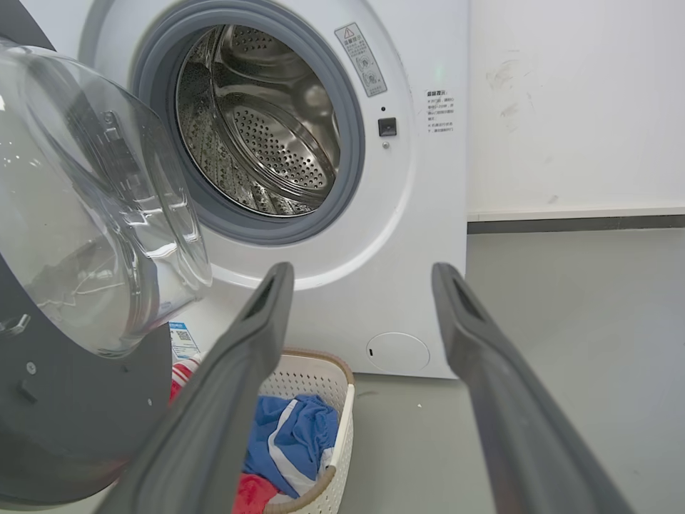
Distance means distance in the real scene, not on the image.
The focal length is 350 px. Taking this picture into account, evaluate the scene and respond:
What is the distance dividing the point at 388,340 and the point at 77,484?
1.533 feet

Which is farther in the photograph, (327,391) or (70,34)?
(327,391)

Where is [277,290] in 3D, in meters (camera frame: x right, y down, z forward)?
(-0.018, 0.009, 0.099)

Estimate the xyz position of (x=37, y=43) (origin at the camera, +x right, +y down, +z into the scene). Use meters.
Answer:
(-0.286, -0.200, 0.326)

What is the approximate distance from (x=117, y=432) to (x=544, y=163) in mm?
1070

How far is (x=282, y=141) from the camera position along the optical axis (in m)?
0.871

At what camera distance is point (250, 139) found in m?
0.891

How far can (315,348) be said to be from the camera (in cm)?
66.7

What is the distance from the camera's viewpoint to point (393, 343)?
62.2 cm

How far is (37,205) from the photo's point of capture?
22.3 cm

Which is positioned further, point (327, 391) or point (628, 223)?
point (628, 223)

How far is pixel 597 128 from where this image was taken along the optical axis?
87.1 centimetres

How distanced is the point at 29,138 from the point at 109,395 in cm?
18.4

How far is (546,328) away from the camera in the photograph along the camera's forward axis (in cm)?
74.1

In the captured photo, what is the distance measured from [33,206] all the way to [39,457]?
0.145 m

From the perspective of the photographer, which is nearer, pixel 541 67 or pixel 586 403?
pixel 586 403

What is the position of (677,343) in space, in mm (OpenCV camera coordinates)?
(653, 170, 646)

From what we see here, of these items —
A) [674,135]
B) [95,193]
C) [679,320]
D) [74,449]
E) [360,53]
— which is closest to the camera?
[74,449]

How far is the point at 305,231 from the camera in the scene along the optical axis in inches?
21.78

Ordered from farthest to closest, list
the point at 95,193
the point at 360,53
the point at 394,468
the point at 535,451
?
the point at 394,468, the point at 360,53, the point at 95,193, the point at 535,451

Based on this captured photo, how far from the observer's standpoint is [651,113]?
2.692ft

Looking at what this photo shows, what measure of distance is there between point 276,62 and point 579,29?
0.700 metres

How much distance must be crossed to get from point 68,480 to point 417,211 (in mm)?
420
